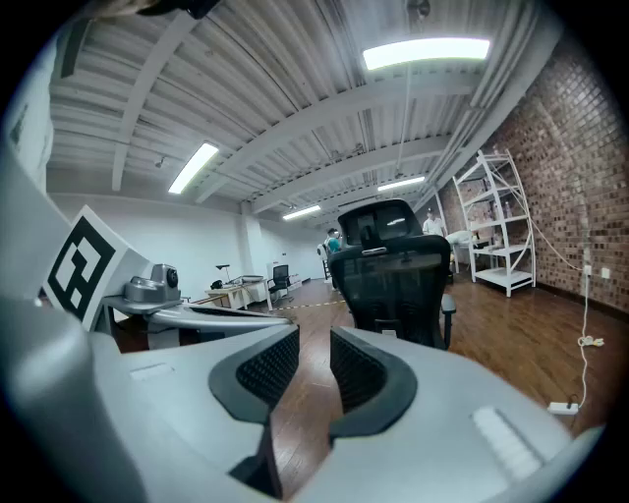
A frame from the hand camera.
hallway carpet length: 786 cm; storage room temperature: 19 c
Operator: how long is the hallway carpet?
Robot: 786 cm
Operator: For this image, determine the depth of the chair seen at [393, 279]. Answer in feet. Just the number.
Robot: 1.8
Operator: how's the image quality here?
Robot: it's a bit soft and strongly warped by the fisheye lens, with dark corners.
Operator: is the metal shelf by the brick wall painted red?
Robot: no, it's white
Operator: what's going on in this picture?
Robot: a fisheye view from a gripper shows a big room with a wood floor, a black mesh office chair, white shelving by a brick wall, and a few people in the background.
